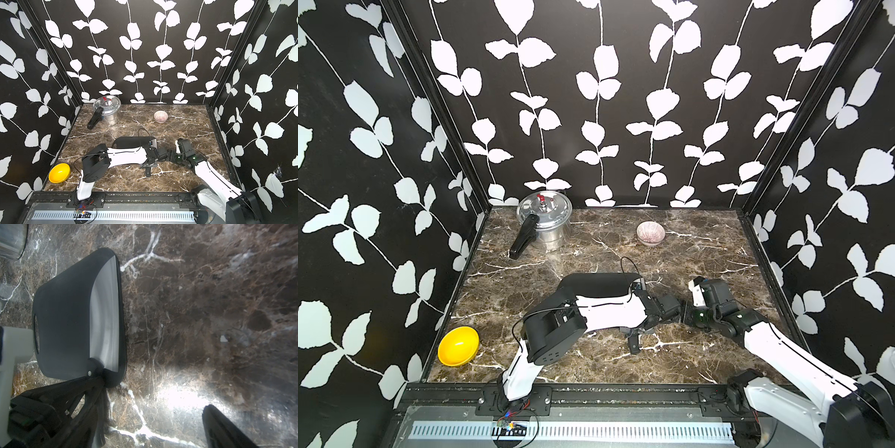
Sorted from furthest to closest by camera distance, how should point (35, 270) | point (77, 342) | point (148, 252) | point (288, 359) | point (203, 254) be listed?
point (35, 270) → point (77, 342) → point (148, 252) → point (203, 254) → point (288, 359)

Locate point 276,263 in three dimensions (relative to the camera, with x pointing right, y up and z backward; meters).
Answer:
(0.098, 0.052, -0.098)

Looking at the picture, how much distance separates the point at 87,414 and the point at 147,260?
0.499ft

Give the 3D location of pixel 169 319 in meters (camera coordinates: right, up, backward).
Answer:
(0.022, 0.017, -0.141)

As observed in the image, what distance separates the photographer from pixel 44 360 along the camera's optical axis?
279mm

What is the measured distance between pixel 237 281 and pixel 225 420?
0.103 m

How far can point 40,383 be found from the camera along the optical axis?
313 millimetres

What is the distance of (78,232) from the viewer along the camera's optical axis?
0.662ft

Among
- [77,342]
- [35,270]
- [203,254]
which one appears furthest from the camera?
[35,270]

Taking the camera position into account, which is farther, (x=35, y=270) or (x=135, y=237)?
(x=35, y=270)

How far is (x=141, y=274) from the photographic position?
0.154 m

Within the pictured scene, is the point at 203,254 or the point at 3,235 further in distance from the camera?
the point at 3,235

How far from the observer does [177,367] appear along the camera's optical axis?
0.141m

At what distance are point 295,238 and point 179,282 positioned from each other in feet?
0.280

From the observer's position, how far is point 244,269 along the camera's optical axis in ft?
0.351

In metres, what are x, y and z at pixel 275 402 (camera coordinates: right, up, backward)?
(0.105, -0.051, -0.104)

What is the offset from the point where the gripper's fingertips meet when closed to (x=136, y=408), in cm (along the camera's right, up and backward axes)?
(-1.8, -4.2, -7.9)

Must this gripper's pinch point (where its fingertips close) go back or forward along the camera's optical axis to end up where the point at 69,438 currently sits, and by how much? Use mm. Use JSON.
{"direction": "back", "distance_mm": 30}

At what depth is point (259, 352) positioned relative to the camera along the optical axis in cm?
10.6

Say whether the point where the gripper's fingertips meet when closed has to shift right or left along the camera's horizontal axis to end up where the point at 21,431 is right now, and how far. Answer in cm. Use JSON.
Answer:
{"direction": "left", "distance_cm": 10.8}

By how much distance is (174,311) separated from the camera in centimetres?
13.8

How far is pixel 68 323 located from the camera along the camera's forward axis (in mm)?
221

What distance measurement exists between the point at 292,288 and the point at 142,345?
0.140 meters

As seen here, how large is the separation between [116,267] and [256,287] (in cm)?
15.3

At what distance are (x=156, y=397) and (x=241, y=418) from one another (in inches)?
3.44

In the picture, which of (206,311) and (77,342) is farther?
(77,342)

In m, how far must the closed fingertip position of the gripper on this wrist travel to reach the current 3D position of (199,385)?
0.064
